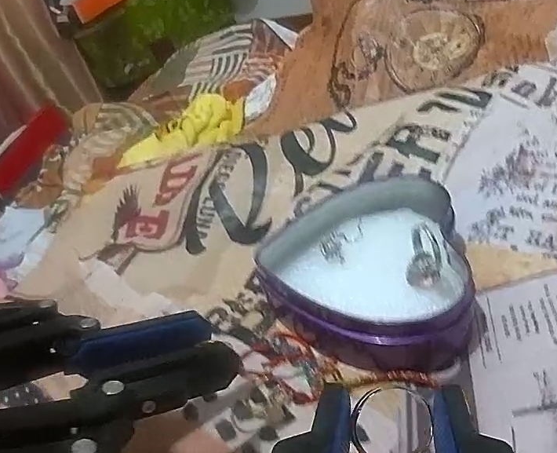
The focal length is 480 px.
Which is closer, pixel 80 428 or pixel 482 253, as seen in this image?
pixel 80 428

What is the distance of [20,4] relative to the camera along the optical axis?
156.8cm

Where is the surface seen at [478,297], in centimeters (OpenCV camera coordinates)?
(9.3, 3.3, 21.1)

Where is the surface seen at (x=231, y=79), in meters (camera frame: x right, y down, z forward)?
(-0.113, -0.325, 1.045)

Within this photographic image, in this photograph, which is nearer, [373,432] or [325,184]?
[373,432]

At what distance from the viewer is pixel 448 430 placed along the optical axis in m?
0.091

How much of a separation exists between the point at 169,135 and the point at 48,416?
1.820 feet

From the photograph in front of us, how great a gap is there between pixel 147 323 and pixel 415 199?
14.7cm

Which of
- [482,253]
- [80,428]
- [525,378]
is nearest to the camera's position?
[80,428]

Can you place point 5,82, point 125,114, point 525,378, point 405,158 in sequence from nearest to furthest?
point 525,378
point 405,158
point 125,114
point 5,82

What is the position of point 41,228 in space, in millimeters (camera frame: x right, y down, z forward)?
(-439, -7, 817)

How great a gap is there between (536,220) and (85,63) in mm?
1928

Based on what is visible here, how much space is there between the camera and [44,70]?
1.701 meters

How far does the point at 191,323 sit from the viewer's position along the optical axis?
18.5cm

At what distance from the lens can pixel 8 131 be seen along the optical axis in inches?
65.78

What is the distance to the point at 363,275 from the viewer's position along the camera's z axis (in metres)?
0.220

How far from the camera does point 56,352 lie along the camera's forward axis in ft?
0.544

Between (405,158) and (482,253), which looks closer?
(482,253)

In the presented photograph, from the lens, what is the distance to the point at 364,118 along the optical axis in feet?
1.311

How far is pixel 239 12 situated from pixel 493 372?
190.5 cm

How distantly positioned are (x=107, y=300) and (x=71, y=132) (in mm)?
916

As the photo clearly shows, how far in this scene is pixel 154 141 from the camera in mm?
696

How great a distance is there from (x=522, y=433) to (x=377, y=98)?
47.2 cm
